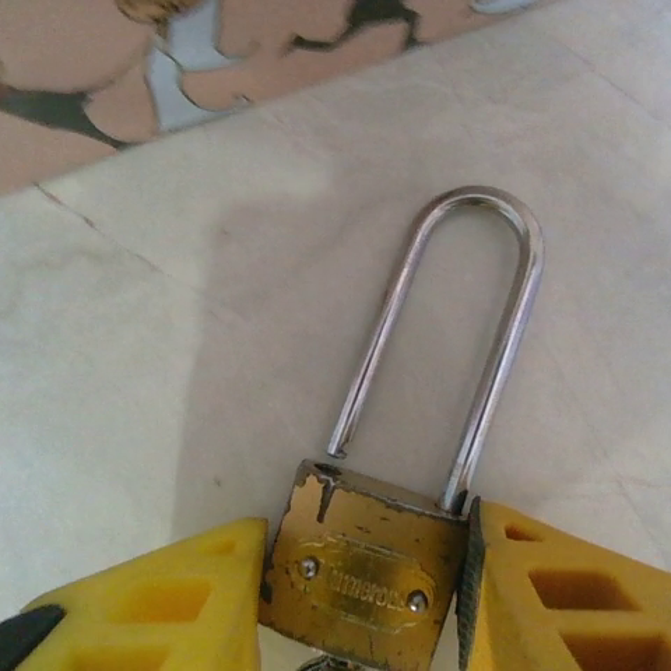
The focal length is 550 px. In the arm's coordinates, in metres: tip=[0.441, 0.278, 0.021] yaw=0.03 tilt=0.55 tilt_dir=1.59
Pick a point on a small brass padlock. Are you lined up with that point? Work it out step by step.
Small brass padlock: pixel (364, 576)
Where the gripper would land: (365, 544)
Gap right in the image ≈ 0.000 m
Gap up in the image ≈ -0.002 m
Image right, in the arm's axes = (cos(yaw), sin(yaw)) = (cos(0.03), sin(0.03)) = (1.000, 0.030)
Image up, in the arm's axes = (-sin(yaw), cos(yaw)) = (-0.030, 1.000)
Move = gap right · image right + gap up · image up = 0.000 · (1.000, 0.030) + (-0.002) · (-0.030, 1.000) = (0.000, -0.002) m
Goal = tip + move = (0.441, 0.278) + (0.000, -0.002) = (0.441, 0.276) m
Distance to move = √(0.000² + (-0.002)²) = 0.002 m
Lined up (within 0.02 m)? 0.002 < 0.02, so yes
